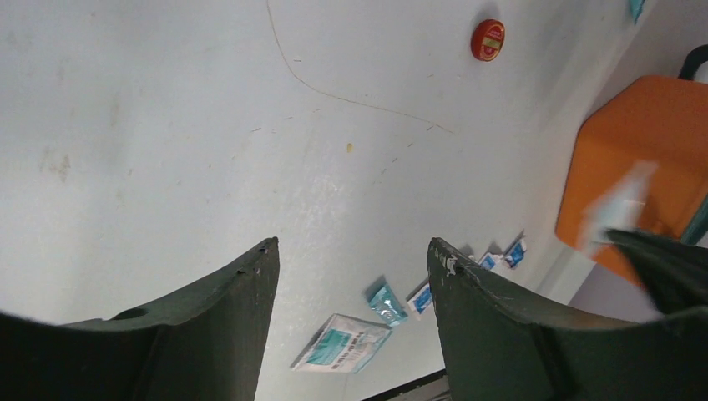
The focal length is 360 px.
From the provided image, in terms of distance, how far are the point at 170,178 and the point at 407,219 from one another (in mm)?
180

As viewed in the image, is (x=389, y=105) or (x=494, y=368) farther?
(x=389, y=105)

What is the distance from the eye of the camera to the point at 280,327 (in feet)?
0.862

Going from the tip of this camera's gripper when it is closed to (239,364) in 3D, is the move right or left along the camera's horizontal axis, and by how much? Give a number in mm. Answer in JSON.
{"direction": "left", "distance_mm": 30}

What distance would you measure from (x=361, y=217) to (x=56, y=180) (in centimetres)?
17.1

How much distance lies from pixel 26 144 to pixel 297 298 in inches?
6.96

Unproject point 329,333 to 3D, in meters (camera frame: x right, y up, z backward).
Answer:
(-0.023, -0.111, -0.300)

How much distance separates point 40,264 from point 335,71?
0.525 feet

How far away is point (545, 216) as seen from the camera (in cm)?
47.4

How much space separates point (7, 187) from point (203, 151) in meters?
0.070

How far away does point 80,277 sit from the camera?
0.163m

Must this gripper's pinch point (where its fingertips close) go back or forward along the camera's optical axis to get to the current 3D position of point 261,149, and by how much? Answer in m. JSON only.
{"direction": "forward", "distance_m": 0.037}

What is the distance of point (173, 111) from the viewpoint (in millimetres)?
153

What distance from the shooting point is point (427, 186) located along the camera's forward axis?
286 mm

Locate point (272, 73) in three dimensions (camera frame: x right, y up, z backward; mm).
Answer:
(-40, 61, -170)

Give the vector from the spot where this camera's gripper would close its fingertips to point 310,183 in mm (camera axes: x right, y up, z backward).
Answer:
(-26, 30, -66)

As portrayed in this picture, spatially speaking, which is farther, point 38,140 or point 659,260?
point 659,260

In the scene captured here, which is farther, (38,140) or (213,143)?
(213,143)

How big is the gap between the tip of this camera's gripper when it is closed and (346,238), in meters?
0.110

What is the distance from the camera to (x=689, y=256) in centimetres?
25.1

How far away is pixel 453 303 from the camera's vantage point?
0.361 feet

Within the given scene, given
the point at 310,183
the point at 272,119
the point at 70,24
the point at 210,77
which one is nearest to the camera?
the point at 70,24

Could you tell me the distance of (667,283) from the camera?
0.268 m

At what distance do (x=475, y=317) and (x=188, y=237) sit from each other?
5.94 inches

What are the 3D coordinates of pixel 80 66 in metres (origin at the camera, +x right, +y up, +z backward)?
(-0.099, 0.049, -0.128)

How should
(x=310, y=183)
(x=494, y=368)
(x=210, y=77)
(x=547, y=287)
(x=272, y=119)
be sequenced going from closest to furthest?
(x=494, y=368) → (x=210, y=77) → (x=272, y=119) → (x=310, y=183) → (x=547, y=287)

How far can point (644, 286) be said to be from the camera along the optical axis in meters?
0.291
